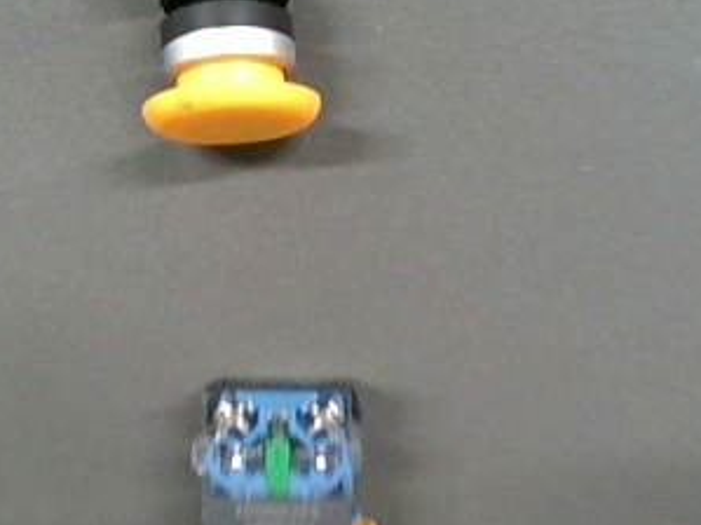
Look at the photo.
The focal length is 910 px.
Distance from camera to the surface at (252, 476): does it exceed 300 millimetres? no
How far into the scene is the surface at (479, 488), counting from the camera in millimeters? Just the number. 222
How far off is the surface at (282, 69) from whoever took this picture in millimeters? Just the number. 203
Give me the depth of the surface at (467, 66). Report lengths in millimeters. Just the number. 223
